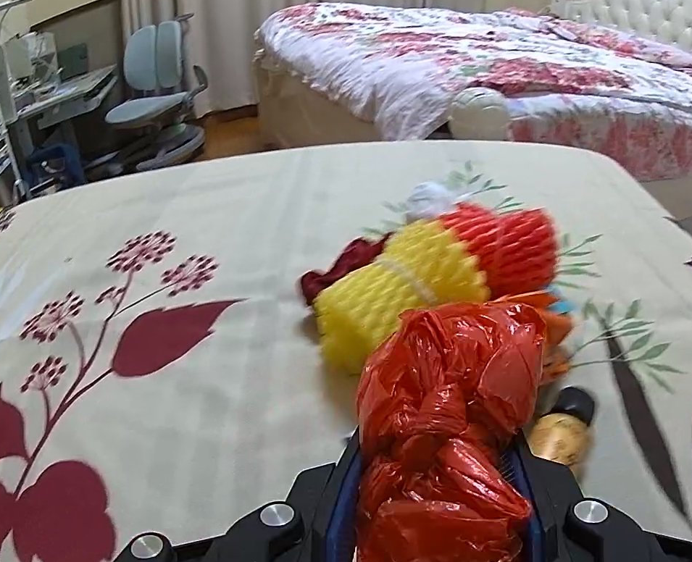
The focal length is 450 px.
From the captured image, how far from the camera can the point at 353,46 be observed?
1.056 m

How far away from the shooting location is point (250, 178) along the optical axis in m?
0.401

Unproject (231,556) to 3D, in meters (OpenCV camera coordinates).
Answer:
(-0.022, 0.045, 0.063)

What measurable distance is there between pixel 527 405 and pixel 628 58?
1.762 metres

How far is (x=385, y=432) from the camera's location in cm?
8.9

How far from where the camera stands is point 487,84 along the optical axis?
67.4 cm

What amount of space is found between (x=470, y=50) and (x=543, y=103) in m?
0.282

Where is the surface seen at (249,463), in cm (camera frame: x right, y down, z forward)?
(-4.3, 7.5, 17.3)

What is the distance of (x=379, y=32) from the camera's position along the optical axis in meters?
1.231

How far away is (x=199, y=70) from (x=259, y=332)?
7.828 ft

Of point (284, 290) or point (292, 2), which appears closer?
point (284, 290)

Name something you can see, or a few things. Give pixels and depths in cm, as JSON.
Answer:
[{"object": "crumpled red plastic bag", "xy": [445, 450], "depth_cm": 8.3}, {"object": "bed", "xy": [156, 283], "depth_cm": 28.4}]

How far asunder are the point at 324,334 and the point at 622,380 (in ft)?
0.484

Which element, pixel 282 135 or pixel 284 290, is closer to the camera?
pixel 284 290

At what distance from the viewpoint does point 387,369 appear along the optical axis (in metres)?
0.099

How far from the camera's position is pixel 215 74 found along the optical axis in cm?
256.8

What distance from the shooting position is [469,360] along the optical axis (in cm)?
9.5

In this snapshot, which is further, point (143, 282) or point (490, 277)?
point (143, 282)
